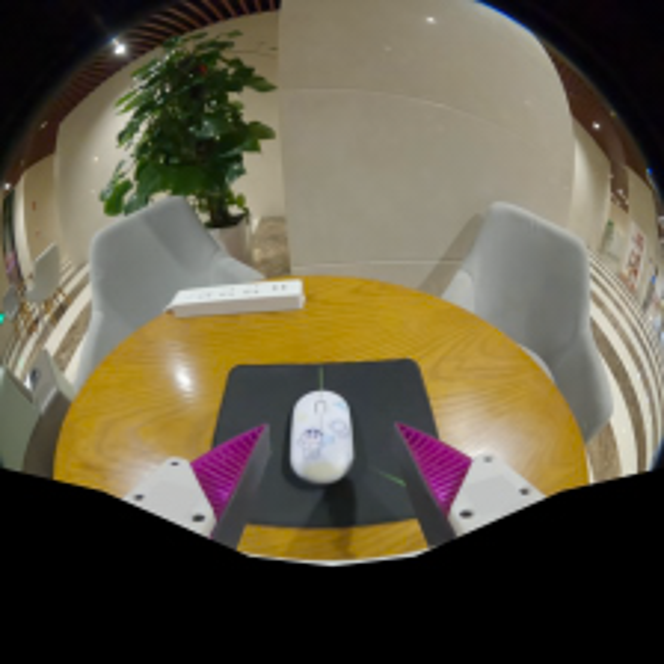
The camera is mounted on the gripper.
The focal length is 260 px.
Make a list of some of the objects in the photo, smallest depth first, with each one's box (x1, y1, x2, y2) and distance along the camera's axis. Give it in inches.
- white computer mouse: [290, 391, 353, 483], 8.8 in
- black mouse pad: [213, 359, 439, 528], 11.6 in
- white power strip: [166, 279, 305, 317], 15.8 in
- gray chair: [77, 196, 264, 388], 30.0 in

